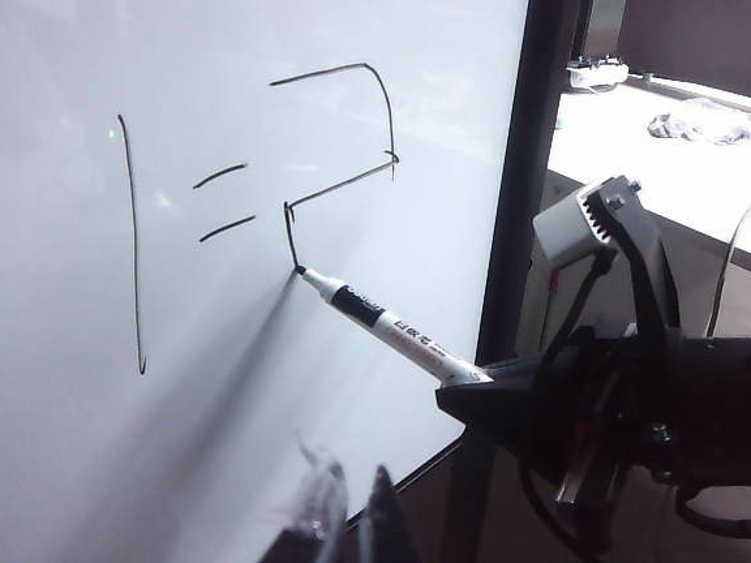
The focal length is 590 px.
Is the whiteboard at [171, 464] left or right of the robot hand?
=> left
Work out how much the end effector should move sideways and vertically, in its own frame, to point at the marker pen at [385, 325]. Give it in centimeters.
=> left: 0.7, down: 11.0
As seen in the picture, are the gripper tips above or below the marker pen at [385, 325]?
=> below
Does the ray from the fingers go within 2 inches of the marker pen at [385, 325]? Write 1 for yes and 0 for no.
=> 0
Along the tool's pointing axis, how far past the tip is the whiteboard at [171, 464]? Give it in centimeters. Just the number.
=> 16.5
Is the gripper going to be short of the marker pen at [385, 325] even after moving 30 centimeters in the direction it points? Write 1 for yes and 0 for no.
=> 0
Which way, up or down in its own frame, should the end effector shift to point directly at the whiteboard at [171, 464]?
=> down
